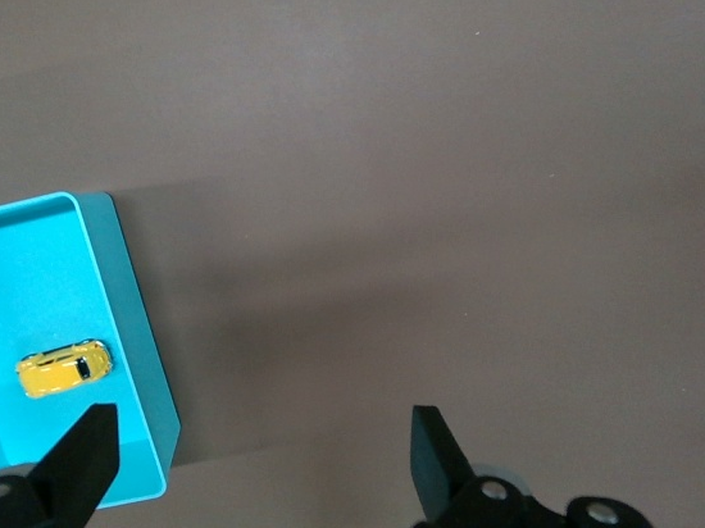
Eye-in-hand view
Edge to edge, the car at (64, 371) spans 46 millimetres.
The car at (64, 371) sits 546 millimetres from the camera.
